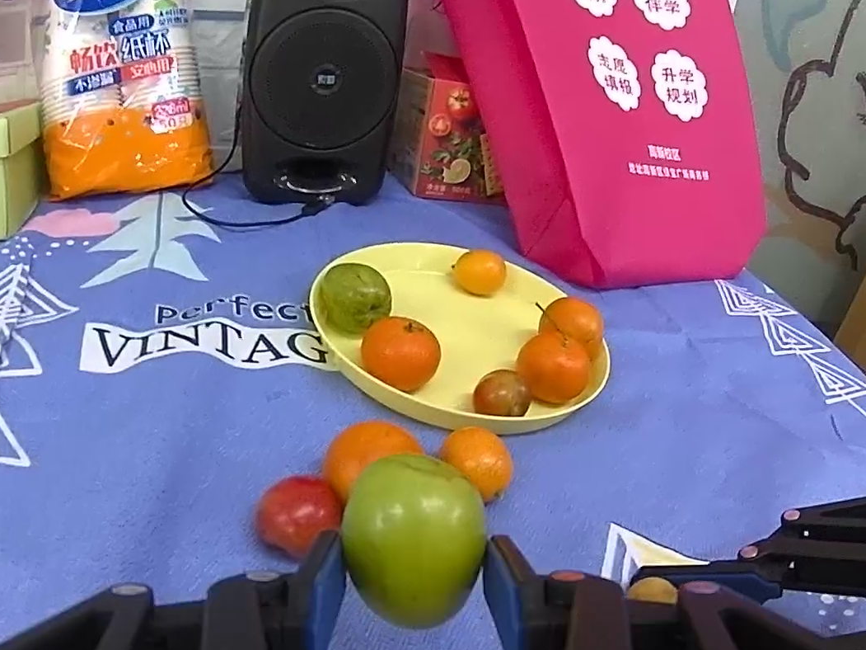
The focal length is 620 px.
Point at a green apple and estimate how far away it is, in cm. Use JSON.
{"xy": [412, 538], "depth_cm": 13.5}
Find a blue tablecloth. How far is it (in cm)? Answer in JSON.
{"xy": [21, 514], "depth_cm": 21.0}
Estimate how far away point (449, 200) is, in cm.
54.4
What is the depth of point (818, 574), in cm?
18.4
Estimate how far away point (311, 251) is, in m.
0.427
